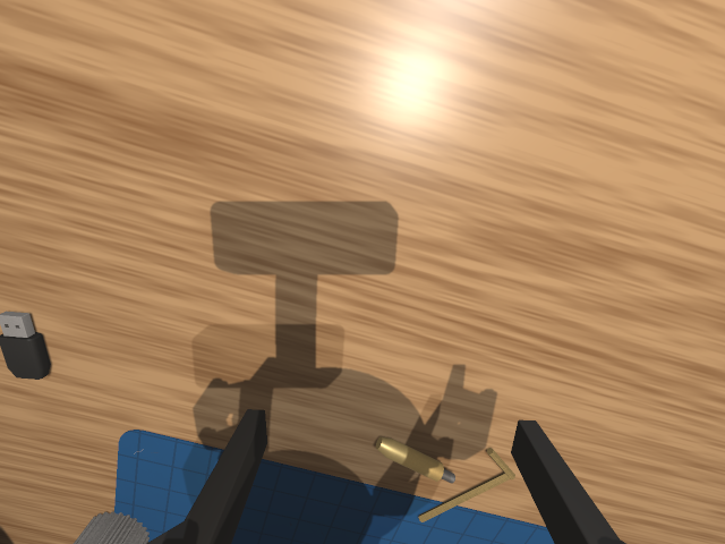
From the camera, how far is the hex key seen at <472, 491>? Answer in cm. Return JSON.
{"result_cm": 20}
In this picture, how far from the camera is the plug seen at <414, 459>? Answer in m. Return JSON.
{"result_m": 0.19}
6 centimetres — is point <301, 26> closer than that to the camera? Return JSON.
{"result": false}
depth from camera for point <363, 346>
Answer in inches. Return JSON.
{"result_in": 7}
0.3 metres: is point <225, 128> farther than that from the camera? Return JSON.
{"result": false}
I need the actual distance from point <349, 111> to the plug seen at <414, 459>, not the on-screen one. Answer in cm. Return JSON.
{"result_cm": 18}
